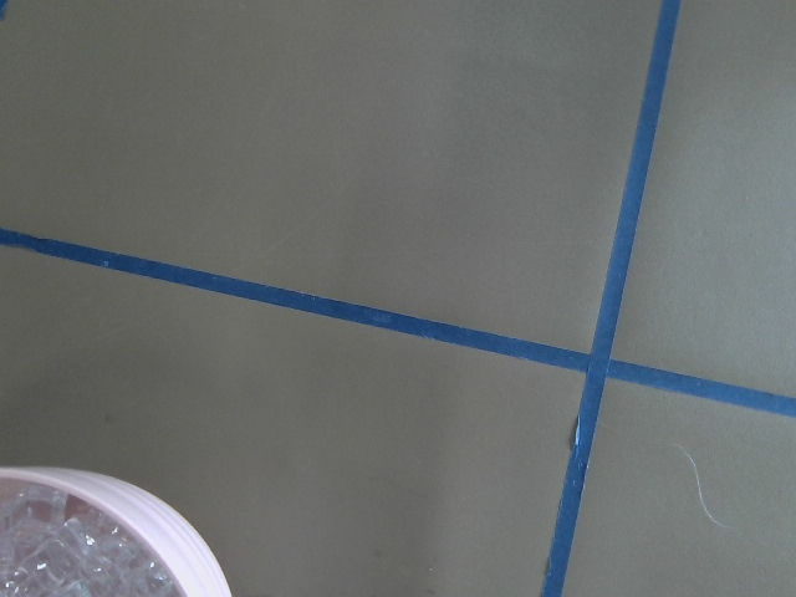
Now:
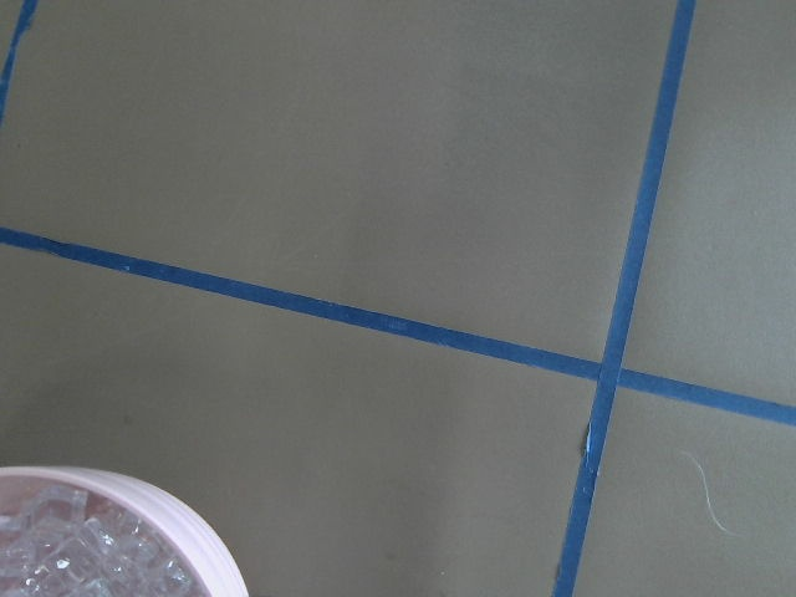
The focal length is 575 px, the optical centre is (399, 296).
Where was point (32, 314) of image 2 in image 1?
[11, 311]
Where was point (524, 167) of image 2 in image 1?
[509, 154]
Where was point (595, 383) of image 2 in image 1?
[584, 375]
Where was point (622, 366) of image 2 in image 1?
[611, 357]
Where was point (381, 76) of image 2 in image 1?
[362, 63]
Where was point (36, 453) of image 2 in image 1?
[17, 453]
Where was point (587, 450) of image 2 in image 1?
[576, 443]
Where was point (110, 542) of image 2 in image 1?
[91, 543]
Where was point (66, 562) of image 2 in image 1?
[45, 564]
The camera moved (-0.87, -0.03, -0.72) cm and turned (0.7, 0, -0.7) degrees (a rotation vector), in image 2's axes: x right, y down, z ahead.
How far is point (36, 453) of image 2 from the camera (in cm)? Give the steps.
Same point in image 1: (17, 453)
Lens distortion: small
Without the rotation = (17, 453) rotated by (-0.7, 0, 0.7) degrees = (14, 456)
Shift in x = 14 - 36 = -22 px
Pixels from centre = 14 - 399 = -385 px
Depth = (focal length × move right - pixels from centre × move ahead) / shift = (575 × (-0.87) - (-385) × (-0.72)) / (-22) = (-500.25 - 277.2) / (-22) = -777.45 / (-22) = 35.3 cm
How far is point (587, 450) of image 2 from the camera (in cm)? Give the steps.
Same point in image 1: (576, 443)
Lens distortion: small
Without the rotation = (576, 443) rotated by (-0.7, 0, 0.7) degrees = (575, 453)
Shift in x = 575 - 587 = -12 px
Pixels from centre = 575 - 399 = 176 px
Depth = (focal length × move right - pixels from centre × move ahead) / shift = (575 × (-0.87) - 176 × (-0.72)) / (-12) = (-500.25 - (-126.72)) / (-12) = -373.53 / (-12) = 31.1 cm
